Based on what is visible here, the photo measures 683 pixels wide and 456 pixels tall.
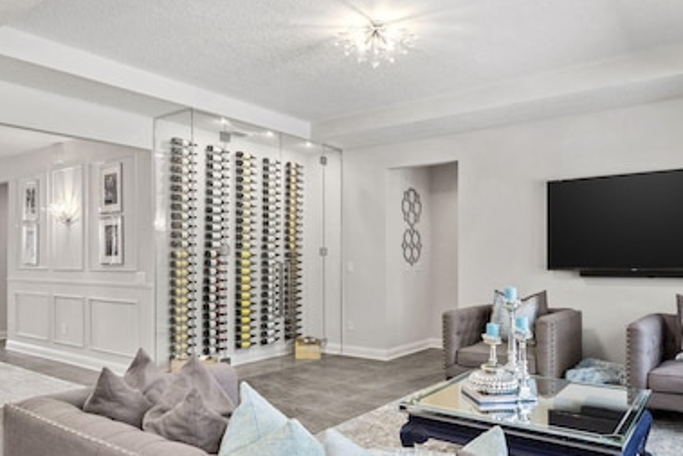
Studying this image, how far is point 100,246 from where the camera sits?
20.4 feet

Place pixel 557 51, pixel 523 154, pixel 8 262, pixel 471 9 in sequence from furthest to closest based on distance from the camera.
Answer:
1. pixel 8 262
2. pixel 523 154
3. pixel 557 51
4. pixel 471 9

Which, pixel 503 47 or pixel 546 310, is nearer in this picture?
pixel 503 47

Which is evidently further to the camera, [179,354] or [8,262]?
[8,262]

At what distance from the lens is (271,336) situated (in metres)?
6.06

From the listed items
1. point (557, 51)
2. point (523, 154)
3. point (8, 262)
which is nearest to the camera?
point (557, 51)

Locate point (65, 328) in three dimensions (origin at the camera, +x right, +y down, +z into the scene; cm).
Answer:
(-332, 123, 656)

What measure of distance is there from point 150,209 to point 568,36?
4156mm

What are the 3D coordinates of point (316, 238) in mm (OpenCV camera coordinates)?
(-306, 147, 6682)

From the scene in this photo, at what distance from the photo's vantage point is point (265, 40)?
4.14 meters

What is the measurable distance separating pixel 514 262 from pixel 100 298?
455cm

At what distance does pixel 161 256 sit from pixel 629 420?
12.9 ft

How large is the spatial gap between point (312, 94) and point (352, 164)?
1.65 m

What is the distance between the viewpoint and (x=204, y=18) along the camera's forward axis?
3.77 metres

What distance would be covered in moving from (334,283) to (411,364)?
149 centimetres

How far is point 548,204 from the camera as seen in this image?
17.5 ft

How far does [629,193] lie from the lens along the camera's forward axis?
16.1 ft

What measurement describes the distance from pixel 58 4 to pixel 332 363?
4.28 m

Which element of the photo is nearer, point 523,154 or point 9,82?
point 9,82

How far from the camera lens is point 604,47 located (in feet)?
14.0

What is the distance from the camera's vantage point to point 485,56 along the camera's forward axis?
14.6ft

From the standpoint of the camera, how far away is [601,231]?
5.02m

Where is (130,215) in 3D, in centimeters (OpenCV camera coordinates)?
(-227, -12, 594)
